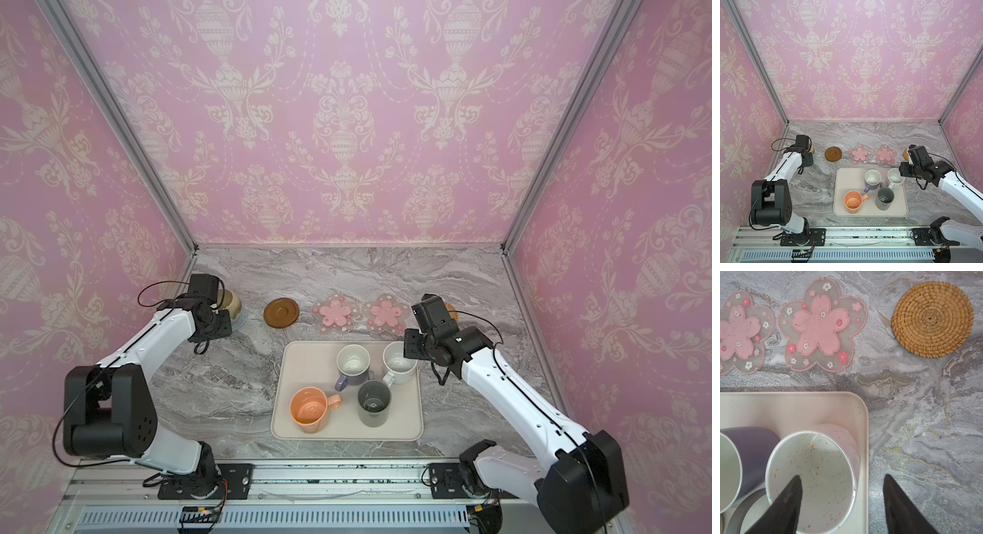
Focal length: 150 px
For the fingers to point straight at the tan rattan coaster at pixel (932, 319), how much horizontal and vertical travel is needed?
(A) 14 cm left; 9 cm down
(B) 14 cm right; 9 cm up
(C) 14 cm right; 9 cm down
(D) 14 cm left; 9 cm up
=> (B) 14 cm right; 9 cm up
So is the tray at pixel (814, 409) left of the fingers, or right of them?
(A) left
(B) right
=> (A) left
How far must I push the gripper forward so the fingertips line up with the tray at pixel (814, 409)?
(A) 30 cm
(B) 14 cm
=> (B) 14 cm
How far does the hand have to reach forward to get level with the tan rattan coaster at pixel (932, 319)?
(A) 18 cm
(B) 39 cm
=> (A) 18 cm
